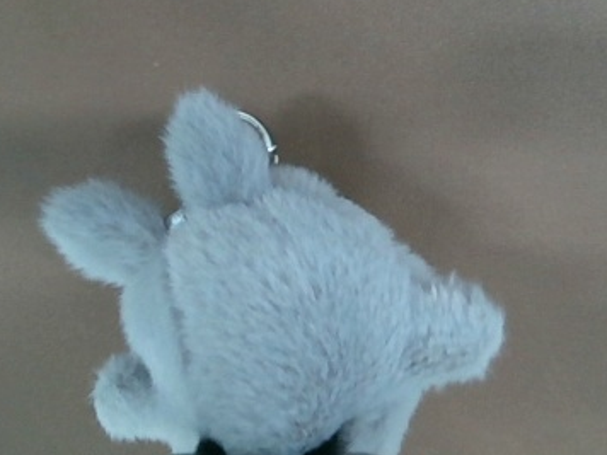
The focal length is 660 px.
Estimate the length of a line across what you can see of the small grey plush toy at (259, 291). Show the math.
Real span ≈ 7.1 cm
Endpoints: (124, 439), (345, 200)
Span in the image = sqrt((345 - 124)^2 + (439 - 200)^2) = 326 px
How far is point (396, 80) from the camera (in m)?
0.18
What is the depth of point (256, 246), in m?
0.12
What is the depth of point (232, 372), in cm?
11.6
